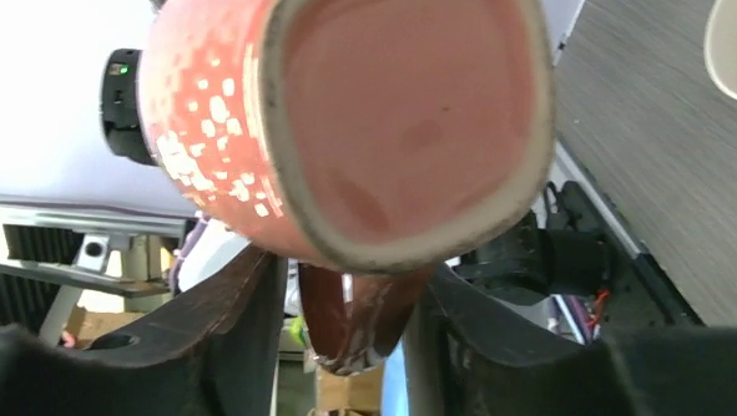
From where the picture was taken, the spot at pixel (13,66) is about 62 centimeters away.
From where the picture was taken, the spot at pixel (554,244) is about 50 centimeters away.
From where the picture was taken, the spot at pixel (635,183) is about 50 centimeters away.
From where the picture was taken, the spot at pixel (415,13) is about 7 centimeters away.
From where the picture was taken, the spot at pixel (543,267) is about 49 centimeters away.
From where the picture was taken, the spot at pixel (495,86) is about 7 centimeters away.
